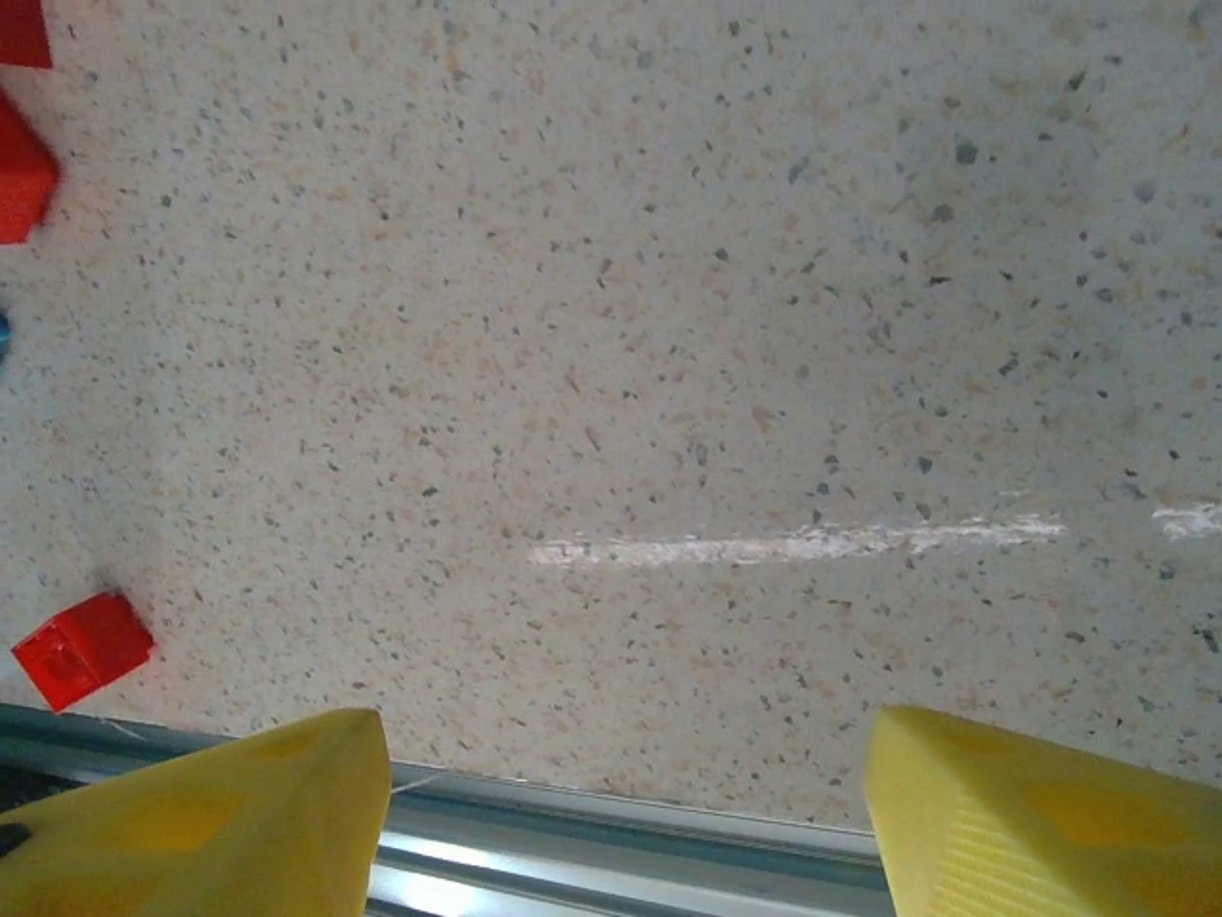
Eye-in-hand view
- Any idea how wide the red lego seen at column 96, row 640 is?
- 3.2 centimetres
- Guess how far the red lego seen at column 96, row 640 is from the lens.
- 27.6 centimetres
